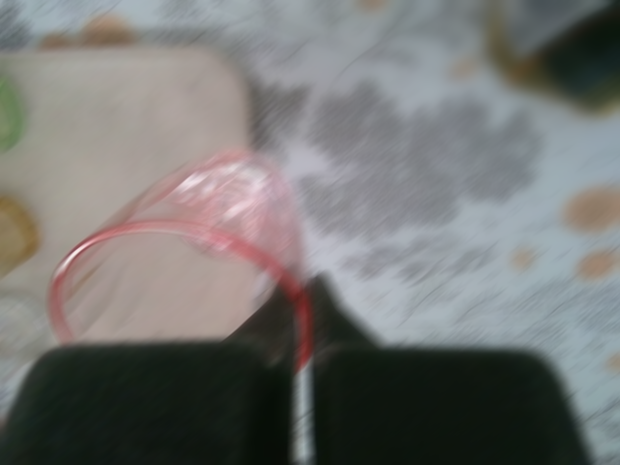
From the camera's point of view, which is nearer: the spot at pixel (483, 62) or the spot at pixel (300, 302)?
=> The spot at pixel (300, 302)
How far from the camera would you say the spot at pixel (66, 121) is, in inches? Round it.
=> Around 11 inches
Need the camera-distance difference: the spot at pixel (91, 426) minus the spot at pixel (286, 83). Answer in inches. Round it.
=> Around -8 inches
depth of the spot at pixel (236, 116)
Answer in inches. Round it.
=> Around 10 inches
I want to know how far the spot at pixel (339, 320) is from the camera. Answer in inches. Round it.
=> Around 4 inches
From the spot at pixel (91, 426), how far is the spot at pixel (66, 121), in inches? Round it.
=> Around 12 inches
